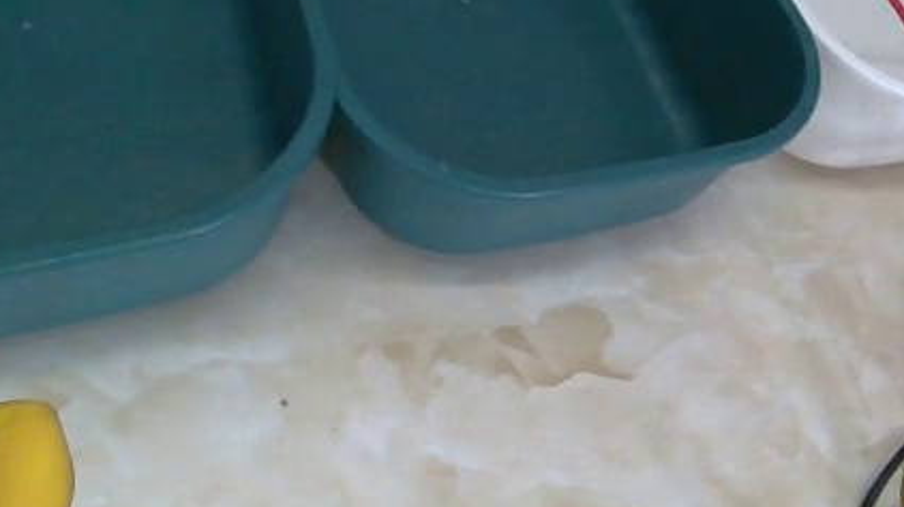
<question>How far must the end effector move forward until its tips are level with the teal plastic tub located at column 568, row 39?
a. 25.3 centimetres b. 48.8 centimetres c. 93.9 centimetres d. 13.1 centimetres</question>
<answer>a</answer>
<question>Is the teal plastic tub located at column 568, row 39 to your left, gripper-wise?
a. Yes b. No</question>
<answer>b</answer>
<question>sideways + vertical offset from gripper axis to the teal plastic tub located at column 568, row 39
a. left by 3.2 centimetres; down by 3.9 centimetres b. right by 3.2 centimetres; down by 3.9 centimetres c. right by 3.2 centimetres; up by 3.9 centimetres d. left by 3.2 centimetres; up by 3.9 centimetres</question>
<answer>b</answer>
